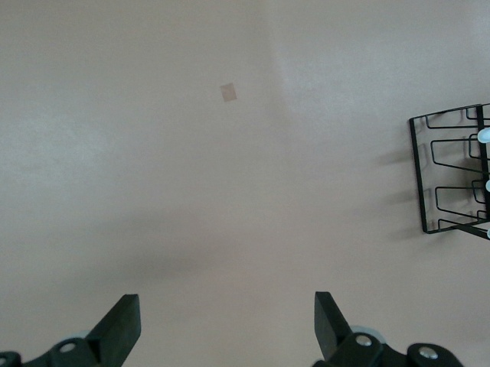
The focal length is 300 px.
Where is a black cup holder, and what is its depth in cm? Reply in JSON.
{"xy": [452, 173], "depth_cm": 56.3}
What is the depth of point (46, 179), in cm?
54.4
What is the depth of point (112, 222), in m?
0.558
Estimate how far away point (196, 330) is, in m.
0.590
